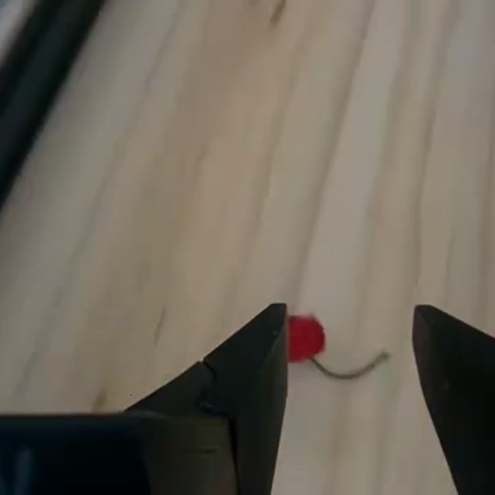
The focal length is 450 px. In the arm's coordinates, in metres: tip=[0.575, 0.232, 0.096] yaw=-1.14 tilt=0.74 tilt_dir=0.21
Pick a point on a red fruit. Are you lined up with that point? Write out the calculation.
Red fruit: at (305, 329)
Spot straight below the gripper: (292, 370)
Offset right in the image: about 0.002 m
Offset up in the image: about 0.014 m
Image right, in the arm's axes = (cos(yaw), sin(yaw)) = (cos(-1.14), sin(-1.14)) = (0.418, -0.909)
Image up, in the arm's axes = (-sin(yaw), cos(yaw)) = (0.909, 0.418)
Move = offset right * image right + offset up * image up = 0.002 * (0.418, -0.909) + 0.014 * (0.909, 0.418) = (0.014, 0.004) m
Target = tip + move = (0.575, 0.232) + (0.014, 0.004) = (0.589, 0.236) m
Distance to move = sqrt(0.014^2 + 0.004^2) = 0.015 m
Lined up (within 0.02 m)? 0.015 < 0.02, so yes
